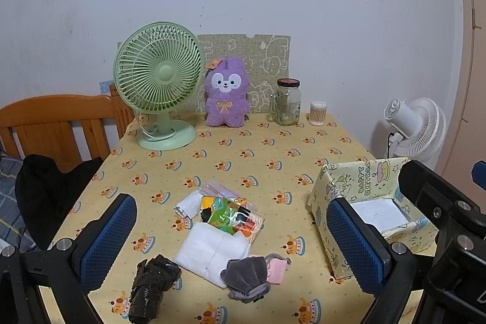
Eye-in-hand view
Quick question, how long is the purple plush toy located at (227, 83) in centimetres? No need to be exact. Don't use digits.
twenty-two centimetres
How wide is the purple plush toy located at (227, 83), so I know how far to open the claw in centimetres? No need to be exact. Don't use digits.
twelve centimetres
Find the distance between the white cloth located at (206, 252) and the camera. In centimetres, please. No need to be exact. Don't use digits.
twenty-eight centimetres
Give me the depth of the purple plush toy located at (227, 83). In centimetres, please. No need to be exact. Don't use digits.
seventy centimetres
